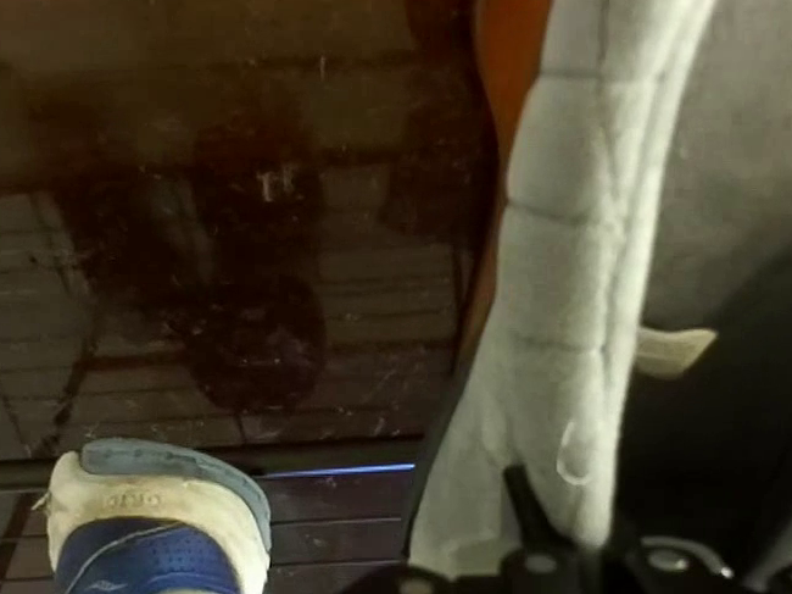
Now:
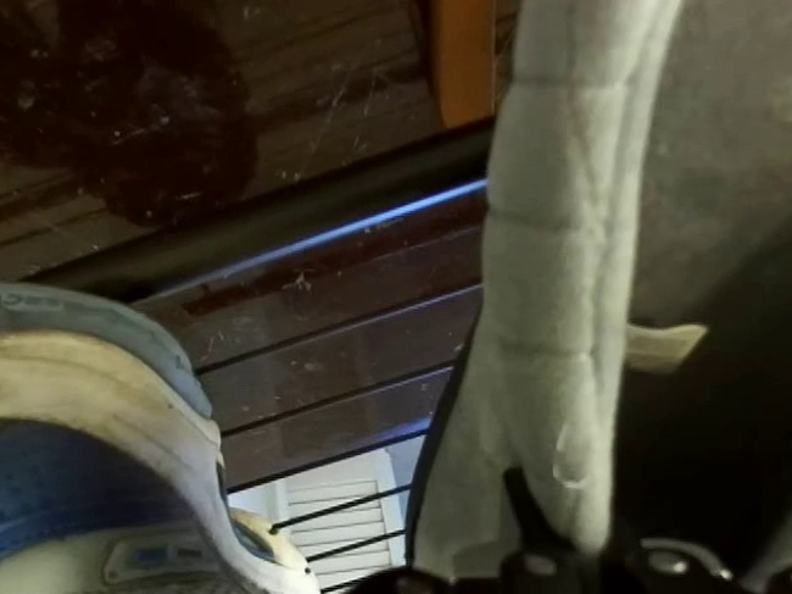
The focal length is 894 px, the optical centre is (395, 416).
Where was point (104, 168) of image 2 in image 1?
[227, 378]
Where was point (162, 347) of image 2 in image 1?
[261, 505]
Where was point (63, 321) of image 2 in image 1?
[221, 479]
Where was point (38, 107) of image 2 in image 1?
[202, 335]
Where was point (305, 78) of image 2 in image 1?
[372, 359]
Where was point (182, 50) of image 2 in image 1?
[302, 326]
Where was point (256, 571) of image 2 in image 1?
out of view
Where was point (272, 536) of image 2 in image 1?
out of view
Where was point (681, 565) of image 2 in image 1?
on the gripper
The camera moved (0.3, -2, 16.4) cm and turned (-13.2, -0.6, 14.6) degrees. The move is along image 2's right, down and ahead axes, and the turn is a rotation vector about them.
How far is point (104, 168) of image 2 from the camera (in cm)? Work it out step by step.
Match in image 1: (227, 378)
Lens distortion: small
Without the rotation = (227, 378) rotated by (13.2, 0.6, -14.6) degrees = (201, 213)
Shift in x = 201 − 104 = 97 px
Pixels from centre = 201 − 395 = -194 px
Depth = (focal length × move right − pixels from centre × move ahead) / shift = (894 × 0.3 − (-194) × 16.4) / 97 = (268.2 − (-3181.6)) / 97 = 3449.8 / 97 = 35.6 cm
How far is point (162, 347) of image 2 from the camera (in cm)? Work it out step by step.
Match in image 1: (261, 505)
Lens distortion: small
Without the rotation = (261, 505) rotated by (13.2, 0.6, -14.6) degrees = (271, 330)
Shift in x = 271 − 162 = 109 px
Pixels from centre = 271 − 395 = -124 px
Depth = (focal length × move right − pixels from centre × move ahead) / shift = (894 × 0.3 − (-124) × 16.4) / 109 = (268.2 − (-2033.6)) / 109 = 2301.8 / 109 = 21.1 cm
